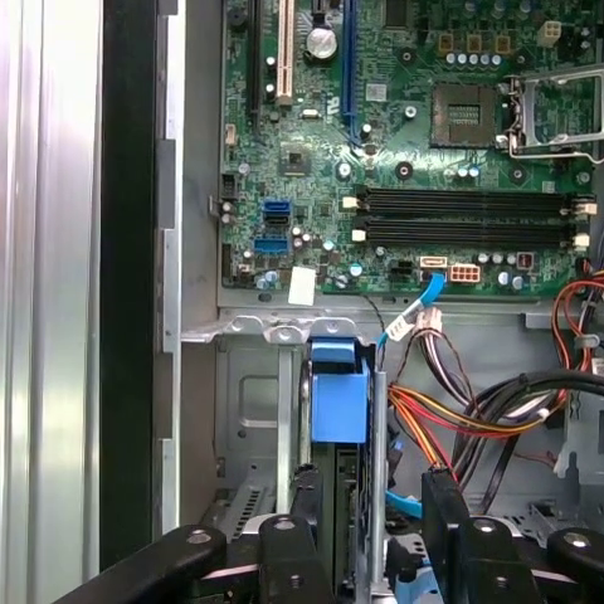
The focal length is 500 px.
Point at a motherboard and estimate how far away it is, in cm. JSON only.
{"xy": [389, 160], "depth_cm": 32.6}
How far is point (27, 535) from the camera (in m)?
0.350
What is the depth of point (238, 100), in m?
0.324
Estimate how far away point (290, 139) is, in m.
0.326
